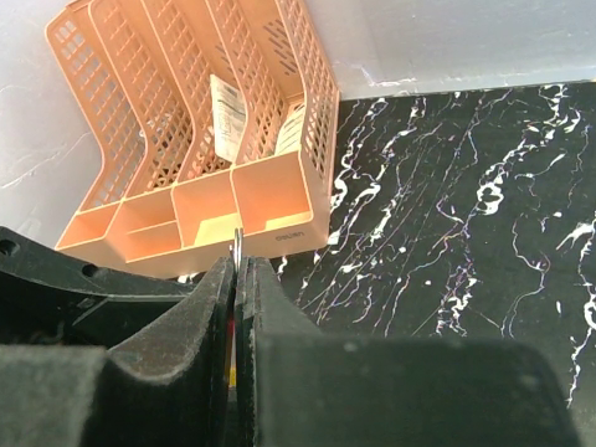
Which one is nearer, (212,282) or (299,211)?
(212,282)

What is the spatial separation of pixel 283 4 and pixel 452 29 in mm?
207

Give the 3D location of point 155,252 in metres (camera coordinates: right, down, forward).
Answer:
(-0.175, 0.036, 0.593)

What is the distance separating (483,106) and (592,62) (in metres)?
0.12

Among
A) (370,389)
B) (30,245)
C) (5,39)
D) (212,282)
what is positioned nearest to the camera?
(370,389)

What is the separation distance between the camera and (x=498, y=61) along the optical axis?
59.4 cm

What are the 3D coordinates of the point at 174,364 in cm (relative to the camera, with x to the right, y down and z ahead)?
(-1.8, 2.0, 6.8)

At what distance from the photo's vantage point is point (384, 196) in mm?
541

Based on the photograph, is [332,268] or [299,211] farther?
[299,211]

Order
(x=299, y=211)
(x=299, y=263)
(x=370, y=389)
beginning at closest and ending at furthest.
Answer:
1. (x=370, y=389)
2. (x=299, y=263)
3. (x=299, y=211)

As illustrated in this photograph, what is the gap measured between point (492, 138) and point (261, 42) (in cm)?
34.5

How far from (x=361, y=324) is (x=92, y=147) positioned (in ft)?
1.80

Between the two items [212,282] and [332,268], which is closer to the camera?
[212,282]

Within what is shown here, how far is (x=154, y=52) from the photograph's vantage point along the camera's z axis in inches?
27.92

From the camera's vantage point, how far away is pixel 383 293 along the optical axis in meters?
0.45

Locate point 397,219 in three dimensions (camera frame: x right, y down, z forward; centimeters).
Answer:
(10.2, -0.5, 51.0)

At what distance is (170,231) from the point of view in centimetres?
57.1

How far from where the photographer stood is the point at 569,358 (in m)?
0.35

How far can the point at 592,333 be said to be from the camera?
35.7 cm

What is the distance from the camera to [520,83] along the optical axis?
581 mm

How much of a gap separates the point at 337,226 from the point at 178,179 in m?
0.20

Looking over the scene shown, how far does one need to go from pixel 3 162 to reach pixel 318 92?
451 millimetres

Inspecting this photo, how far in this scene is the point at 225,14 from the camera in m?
0.61
